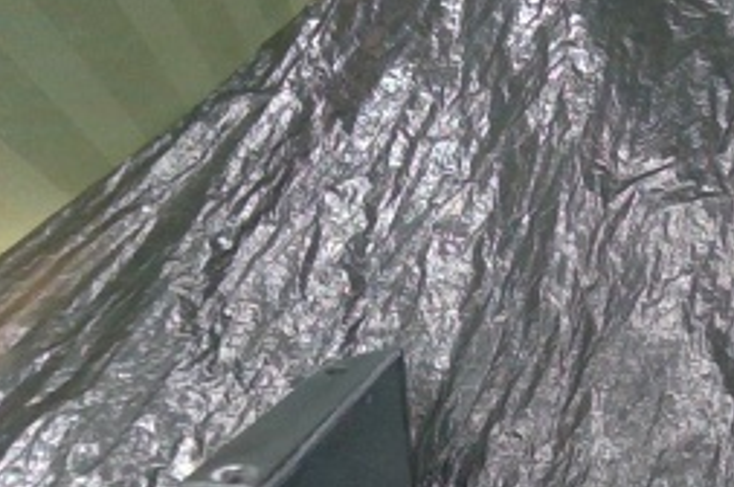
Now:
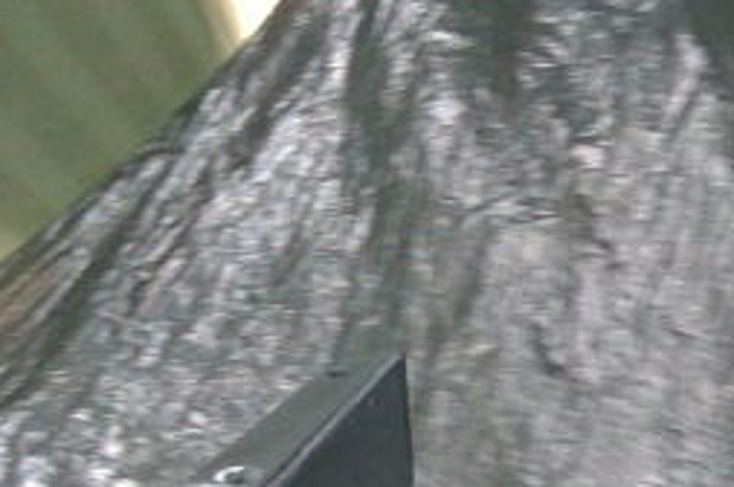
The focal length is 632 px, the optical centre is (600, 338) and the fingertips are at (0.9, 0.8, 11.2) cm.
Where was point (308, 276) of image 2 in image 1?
[423, 258]
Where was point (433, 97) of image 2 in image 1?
[569, 43]
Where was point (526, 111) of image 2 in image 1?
[681, 66]
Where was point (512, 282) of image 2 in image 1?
[676, 274]
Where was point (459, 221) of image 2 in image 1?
[607, 195]
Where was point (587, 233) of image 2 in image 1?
out of view
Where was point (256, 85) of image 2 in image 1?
[359, 19]
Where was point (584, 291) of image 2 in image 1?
out of view
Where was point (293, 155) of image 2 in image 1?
[402, 108]
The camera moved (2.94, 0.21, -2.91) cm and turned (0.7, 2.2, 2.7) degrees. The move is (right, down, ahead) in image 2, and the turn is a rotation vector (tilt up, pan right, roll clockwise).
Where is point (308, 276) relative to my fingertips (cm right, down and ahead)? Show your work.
In image 1: (423, 258)
Lens distortion: small
Without the rotation = (423, 258) rotated by (-0.7, -2.2, -2.7) degrees = (393, 274)
Parallax in x = 393 − 308 = 85 px
Pixels from centre = 393 − 600 = -207 px
Depth = (focal length × move right − pixels from centre × move ahead) ÷ parallax = (632 × 2.94 − (-207) × (-2.91)) ÷ 85 = (1858.08 − 602.37) ÷ 85 = 1255.71 ÷ 85 = 14.8 cm
Right of the camera = (x − centre x) × depth ÷ focal length = (308 − 600) × 14.8 ÷ 632 = -6.8 cm
Down from the camera = (y − centre y) × depth ÷ focal length = (276 − 338) × 14.8 ÷ 632 = -1.5 cm
From the fingertips = (right, down, depth) − fingertips = (-6.8, -1.5, 14.8) − (0.9, 0.8, 11.2) = (-7.7, -2.3, 3.6) cm
Between the fingers? no
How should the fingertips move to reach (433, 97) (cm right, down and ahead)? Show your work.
In image 1: (569, 43)
Lens distortion: small
Without the rotation = (569, 43) rotated by (-0.7, -2.2, -2.7) degrees = (531, 54)
Parallax in x = 531 − 433 = 98 px
Pixels from centre = 531 − 600 = -69 px
Depth = (focal length × move right − pixels from centre × move ahead) ÷ parallax = (632 × 2.94 − (-69) × (-2.91)) ÷ 98 = (1858.08 − 200.79) ÷ 98 = 1657.29 ÷ 98 = 16.9 cm
Right of the camera = (x − centre x) × depth ÷ focal length = (433 − 600) × 16.9 ÷ 632 = -4.5 cm
Down from the camera = (y − centre y) × depth ÷ focal length = (97 − 338) × 16.9 ÷ 632 = -6.4 cm
From the fingertips = (right, down, depth) − fingertips = (-4.5, -6.4, 16.9) − (0.9, 0.8, 11.2) = (-5.4, -7.2, 5.7) cm
Between the fingers? no
